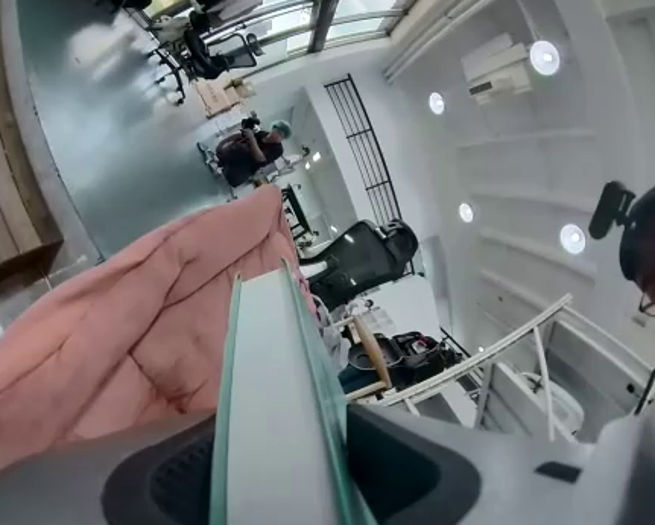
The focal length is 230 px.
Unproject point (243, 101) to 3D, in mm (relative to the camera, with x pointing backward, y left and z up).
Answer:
(-3744, 1443, 3068)

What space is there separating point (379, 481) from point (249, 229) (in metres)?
0.556

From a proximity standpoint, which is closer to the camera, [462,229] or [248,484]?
[248,484]

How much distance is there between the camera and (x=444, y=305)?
6604mm

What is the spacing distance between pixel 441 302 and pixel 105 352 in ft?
24.514

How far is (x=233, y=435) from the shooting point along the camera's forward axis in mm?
62

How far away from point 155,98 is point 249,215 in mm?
2310

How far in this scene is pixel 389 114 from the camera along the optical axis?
5818 mm

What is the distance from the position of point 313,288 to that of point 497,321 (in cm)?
673.6

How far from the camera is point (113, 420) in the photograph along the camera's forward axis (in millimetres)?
256

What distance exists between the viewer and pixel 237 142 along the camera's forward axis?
2446mm

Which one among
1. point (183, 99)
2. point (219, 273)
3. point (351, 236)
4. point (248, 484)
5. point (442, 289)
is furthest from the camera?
point (442, 289)

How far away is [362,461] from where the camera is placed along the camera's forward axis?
0.068 metres

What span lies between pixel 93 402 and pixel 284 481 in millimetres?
462

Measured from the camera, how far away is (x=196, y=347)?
521 millimetres

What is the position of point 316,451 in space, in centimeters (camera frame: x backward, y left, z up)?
(-6.0, 0.2, -6.0)

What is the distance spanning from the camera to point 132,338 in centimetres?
28.6

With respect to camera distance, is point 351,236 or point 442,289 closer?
point 351,236

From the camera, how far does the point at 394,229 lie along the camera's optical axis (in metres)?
1.387

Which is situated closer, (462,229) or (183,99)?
(183,99)

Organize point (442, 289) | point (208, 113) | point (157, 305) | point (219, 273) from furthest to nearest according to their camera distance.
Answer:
point (442, 289) → point (208, 113) → point (219, 273) → point (157, 305)

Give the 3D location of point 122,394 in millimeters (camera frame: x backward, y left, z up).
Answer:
(-305, 411, -260)

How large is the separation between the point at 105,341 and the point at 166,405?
0.365m
